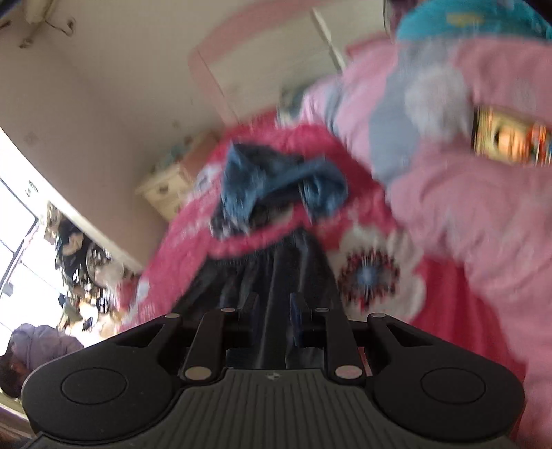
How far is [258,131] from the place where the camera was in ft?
3.55

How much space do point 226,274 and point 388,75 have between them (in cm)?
54.6

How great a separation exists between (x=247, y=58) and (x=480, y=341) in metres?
1.30

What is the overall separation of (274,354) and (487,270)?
0.35 meters

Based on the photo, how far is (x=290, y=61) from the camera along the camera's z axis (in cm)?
95.1

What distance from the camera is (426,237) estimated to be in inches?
12.65

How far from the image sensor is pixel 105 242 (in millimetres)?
1532

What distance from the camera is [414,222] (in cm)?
34.5

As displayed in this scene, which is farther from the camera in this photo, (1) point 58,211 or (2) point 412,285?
(1) point 58,211

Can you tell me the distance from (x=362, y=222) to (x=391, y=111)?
238mm

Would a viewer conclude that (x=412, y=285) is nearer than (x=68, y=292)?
Yes

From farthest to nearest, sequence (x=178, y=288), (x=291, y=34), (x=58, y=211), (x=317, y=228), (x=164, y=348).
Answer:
(x=58, y=211) > (x=291, y=34) > (x=178, y=288) > (x=317, y=228) > (x=164, y=348)

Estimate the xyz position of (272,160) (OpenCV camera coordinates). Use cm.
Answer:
(-1.1, -21.8, 70.4)

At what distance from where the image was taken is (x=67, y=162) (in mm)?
1221

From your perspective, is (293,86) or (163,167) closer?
(293,86)

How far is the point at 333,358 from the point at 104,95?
6.762ft

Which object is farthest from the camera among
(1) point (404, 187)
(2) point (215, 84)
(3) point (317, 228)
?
(2) point (215, 84)

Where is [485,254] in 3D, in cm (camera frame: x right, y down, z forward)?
(21.2, 1.6, 19.8)

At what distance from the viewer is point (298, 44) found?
2.874 ft

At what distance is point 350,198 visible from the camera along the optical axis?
1.894 feet

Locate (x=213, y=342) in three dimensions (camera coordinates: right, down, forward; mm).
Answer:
(-19, 32, 72)

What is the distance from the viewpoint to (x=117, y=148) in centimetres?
152.8

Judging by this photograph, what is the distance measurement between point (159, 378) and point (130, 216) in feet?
6.14
